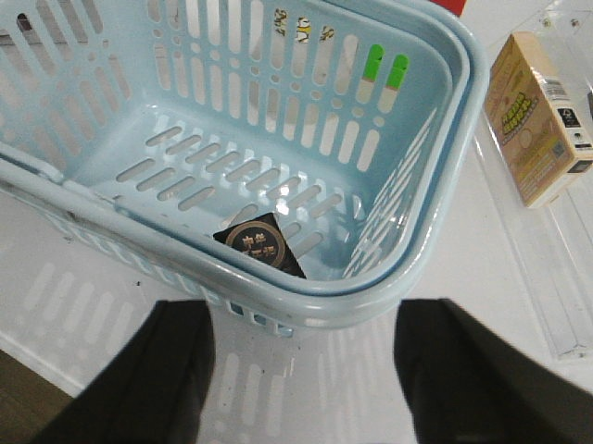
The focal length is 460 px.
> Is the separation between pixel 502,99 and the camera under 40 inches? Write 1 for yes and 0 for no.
1
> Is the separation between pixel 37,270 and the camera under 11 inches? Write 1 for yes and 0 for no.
0
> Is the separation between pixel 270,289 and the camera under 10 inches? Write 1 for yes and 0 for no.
1
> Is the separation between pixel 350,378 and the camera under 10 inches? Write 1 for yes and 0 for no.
0
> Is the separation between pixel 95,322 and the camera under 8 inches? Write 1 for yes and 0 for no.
0
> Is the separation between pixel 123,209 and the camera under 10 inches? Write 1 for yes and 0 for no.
1
